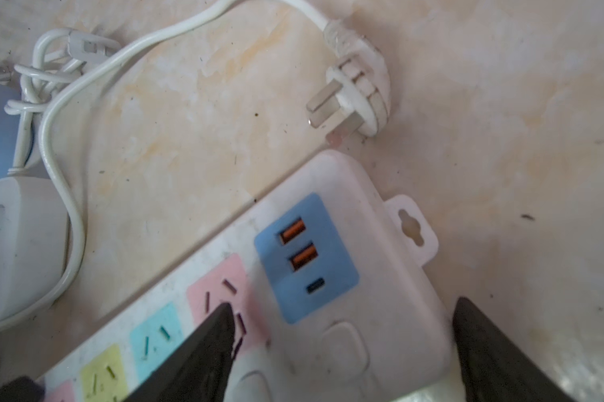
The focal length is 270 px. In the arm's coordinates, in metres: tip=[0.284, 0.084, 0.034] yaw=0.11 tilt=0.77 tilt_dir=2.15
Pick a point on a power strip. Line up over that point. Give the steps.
Power strip: pixel (344, 327)
Going straight down, the gripper lands at: (336, 319)
Offset right in the picture ≈ 0.005 m
Offset up in the picture ≈ -0.001 m
Picture right, in the arm's axes = (cos(yaw), sin(yaw)) = (cos(0.11), sin(0.11)) = (0.994, 0.110)
Picture up, in the arm's axes = (-sin(yaw), cos(yaw)) = (-0.110, 0.994)
Move = offset right × picture right + offset up × picture up = 0.005 × (0.994, 0.110) + (-0.001) × (-0.110, 0.994) = (0.005, 0.000) m
New position = tip + move = (0.284, 0.084) + (0.005, 0.000) = (0.289, 0.084) m
Distance to move = √(0.005² + 0.000²) = 0.005 m
Lined up before moving (within 0.02 m)? 0.005 < 0.02, so yes
